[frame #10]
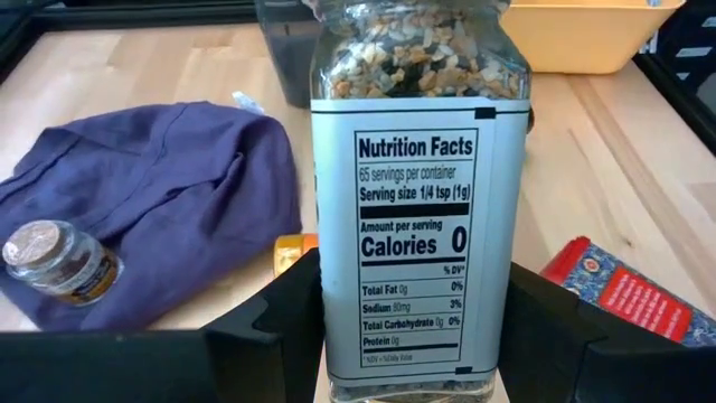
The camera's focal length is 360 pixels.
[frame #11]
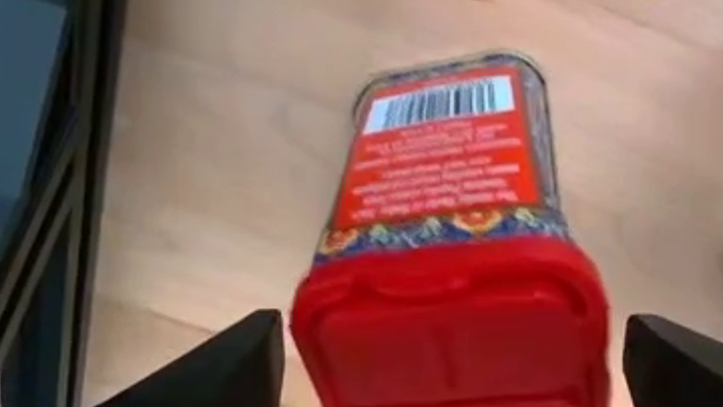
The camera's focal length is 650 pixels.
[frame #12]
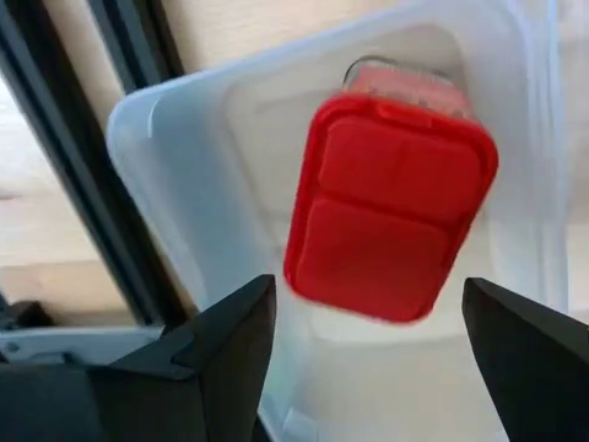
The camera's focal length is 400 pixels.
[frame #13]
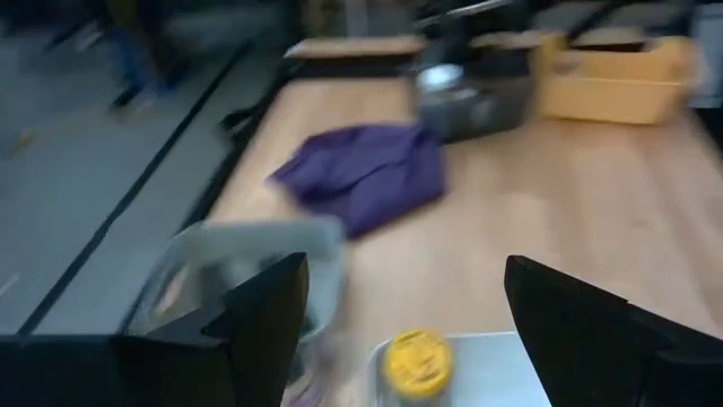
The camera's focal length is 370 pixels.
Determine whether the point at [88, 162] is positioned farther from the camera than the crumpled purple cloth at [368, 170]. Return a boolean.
True
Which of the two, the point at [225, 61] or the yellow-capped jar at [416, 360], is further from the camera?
point at [225, 61]
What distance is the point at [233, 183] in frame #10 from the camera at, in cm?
29
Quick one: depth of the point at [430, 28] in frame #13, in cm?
52
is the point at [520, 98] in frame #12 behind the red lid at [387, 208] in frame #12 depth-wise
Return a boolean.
True
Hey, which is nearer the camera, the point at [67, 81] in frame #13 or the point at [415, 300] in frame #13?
point at [415, 300] in frame #13
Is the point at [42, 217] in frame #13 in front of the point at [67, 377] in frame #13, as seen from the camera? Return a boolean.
False
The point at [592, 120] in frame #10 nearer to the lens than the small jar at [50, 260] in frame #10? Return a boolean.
False
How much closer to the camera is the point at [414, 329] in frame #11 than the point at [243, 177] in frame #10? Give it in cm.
20
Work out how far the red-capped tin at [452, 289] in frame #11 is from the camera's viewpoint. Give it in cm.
8
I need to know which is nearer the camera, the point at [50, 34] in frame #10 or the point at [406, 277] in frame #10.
point at [406, 277] in frame #10
